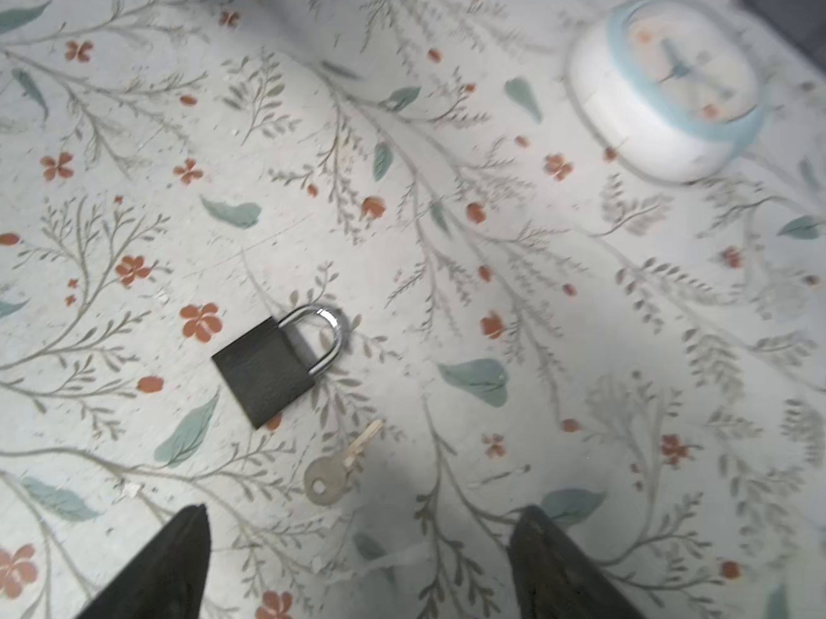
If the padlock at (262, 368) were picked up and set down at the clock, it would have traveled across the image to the right.
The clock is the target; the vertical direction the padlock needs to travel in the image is up.
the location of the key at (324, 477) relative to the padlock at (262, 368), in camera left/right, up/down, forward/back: 0.9 inches to the right, 1.6 inches down and 0.1 inches forward
